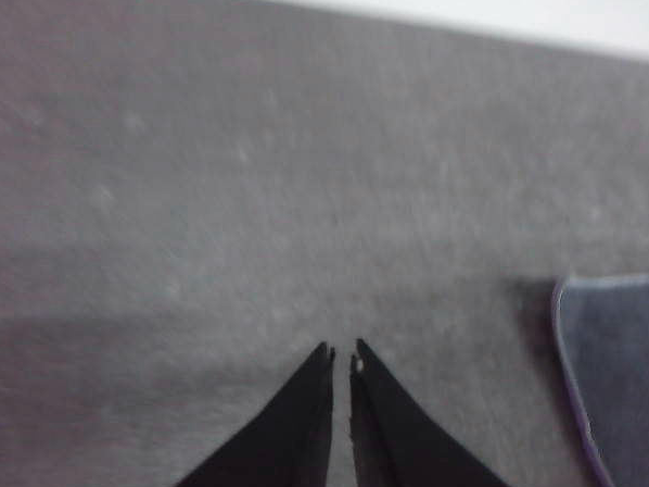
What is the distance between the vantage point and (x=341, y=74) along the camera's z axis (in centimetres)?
48.5

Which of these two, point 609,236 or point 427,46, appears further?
point 427,46

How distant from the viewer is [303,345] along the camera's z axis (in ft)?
1.048

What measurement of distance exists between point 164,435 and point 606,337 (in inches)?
13.25

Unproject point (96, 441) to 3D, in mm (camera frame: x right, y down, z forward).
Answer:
(-118, 102, 261)

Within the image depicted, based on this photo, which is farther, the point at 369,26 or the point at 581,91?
the point at 581,91

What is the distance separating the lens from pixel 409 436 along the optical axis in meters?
0.082

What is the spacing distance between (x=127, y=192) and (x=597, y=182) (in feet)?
1.473

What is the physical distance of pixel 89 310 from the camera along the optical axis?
0.296 meters

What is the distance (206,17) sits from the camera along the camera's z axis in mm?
475

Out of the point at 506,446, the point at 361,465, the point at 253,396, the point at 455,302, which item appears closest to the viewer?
the point at 361,465

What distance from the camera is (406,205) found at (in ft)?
1.352

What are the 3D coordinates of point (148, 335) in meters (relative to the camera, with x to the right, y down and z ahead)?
(-0.104, 0.054, 0.297)

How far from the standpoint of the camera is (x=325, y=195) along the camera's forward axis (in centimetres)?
39.4

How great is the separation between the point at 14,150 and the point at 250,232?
0.541 feet

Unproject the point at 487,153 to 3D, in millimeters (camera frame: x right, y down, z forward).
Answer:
(161, -88, 480)

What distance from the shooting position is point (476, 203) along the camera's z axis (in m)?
0.436

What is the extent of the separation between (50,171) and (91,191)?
31 mm

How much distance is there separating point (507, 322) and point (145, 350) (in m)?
0.257

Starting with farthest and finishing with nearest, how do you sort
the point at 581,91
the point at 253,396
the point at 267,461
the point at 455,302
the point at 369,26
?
the point at 581,91 > the point at 369,26 > the point at 455,302 > the point at 253,396 > the point at 267,461

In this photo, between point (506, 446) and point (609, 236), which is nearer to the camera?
point (506, 446)

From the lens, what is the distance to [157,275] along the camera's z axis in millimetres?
319

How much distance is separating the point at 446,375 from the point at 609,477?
4.72 inches
